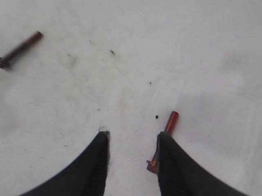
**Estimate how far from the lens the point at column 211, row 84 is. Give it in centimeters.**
approximately 25.7 cm

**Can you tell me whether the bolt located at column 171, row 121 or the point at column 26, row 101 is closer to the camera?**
the bolt located at column 171, row 121

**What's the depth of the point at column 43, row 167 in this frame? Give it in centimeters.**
approximately 26.3 cm

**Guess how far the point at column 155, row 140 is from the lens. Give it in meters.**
approximately 0.250 m

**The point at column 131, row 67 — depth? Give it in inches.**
approximately 10.9 in

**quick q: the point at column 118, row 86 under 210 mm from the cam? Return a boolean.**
false

